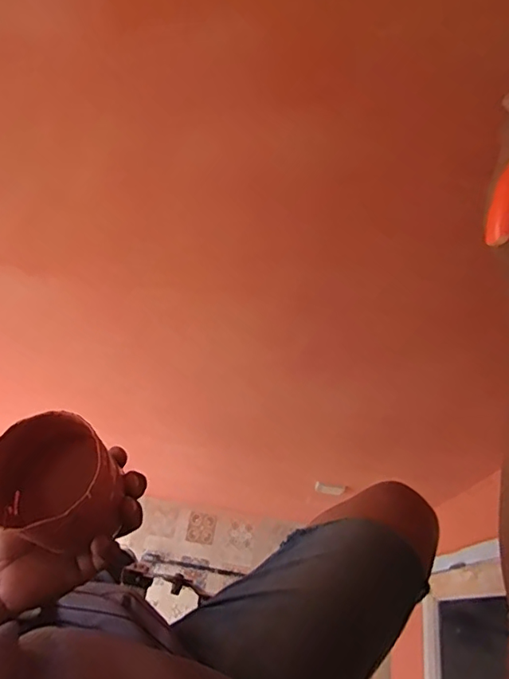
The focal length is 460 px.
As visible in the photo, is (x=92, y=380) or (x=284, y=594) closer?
(x=284, y=594)

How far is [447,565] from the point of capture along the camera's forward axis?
1.317m

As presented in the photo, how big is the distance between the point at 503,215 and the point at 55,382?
0.915m

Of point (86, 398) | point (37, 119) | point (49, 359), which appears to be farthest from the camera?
point (86, 398)

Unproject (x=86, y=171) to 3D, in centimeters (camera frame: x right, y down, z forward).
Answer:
(-17.9, -17.9, 47.4)

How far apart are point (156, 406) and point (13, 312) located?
466 mm

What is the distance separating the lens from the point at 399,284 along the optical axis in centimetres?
59.2

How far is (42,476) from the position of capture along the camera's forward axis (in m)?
0.413

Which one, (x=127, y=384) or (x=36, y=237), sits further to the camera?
(x=127, y=384)

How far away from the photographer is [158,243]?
0.560 meters

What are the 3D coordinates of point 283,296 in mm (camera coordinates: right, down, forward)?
(38, -61, 633)

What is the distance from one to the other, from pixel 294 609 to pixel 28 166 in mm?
569

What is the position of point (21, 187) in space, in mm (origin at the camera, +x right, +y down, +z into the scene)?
(-252, -165, 483)

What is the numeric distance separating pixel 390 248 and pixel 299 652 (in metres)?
0.470

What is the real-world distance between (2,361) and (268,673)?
0.699 meters

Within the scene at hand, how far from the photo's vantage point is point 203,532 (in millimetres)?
1981

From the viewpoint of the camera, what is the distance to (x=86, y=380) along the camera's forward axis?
3.243 feet

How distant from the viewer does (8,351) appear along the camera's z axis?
86.7cm

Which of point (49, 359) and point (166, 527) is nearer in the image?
point (49, 359)

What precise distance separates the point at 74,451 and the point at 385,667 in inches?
71.98

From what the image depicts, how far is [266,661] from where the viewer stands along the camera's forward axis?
535 millimetres

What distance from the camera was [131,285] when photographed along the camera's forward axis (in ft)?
2.046

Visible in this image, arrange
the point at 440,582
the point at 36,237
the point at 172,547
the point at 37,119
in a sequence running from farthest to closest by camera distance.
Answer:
1. the point at 172,547
2. the point at 440,582
3. the point at 36,237
4. the point at 37,119
